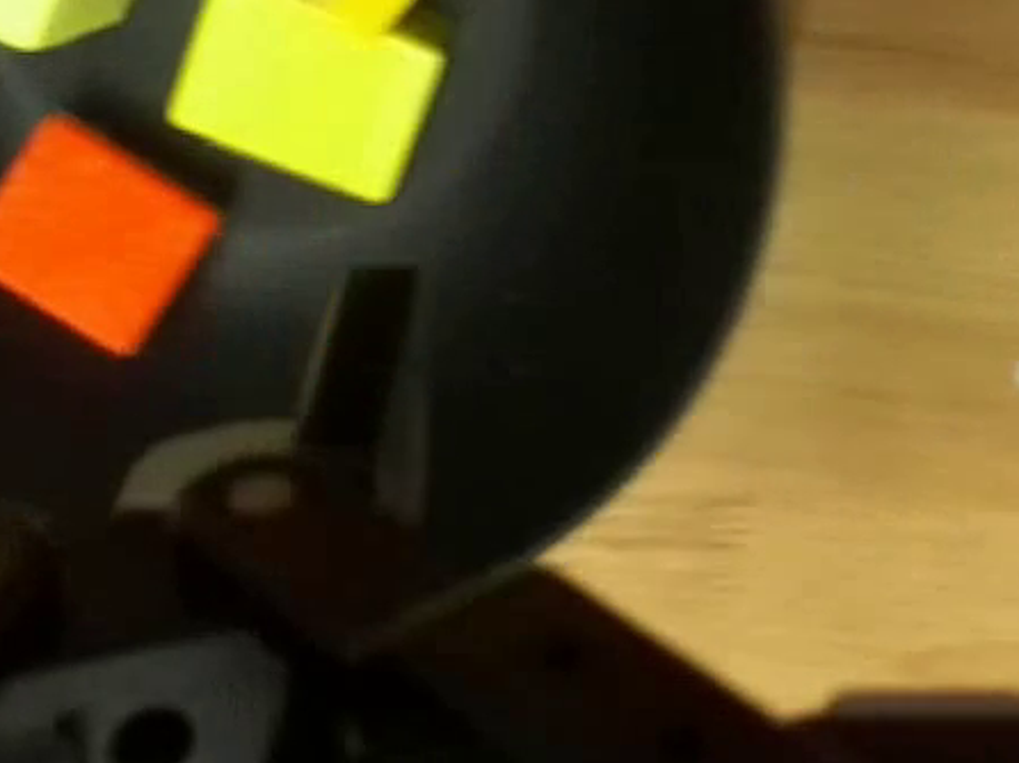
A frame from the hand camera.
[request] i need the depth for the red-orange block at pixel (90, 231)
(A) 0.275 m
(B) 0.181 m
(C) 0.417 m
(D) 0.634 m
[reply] (A)
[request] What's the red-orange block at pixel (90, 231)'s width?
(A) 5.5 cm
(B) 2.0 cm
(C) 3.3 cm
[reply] (C)
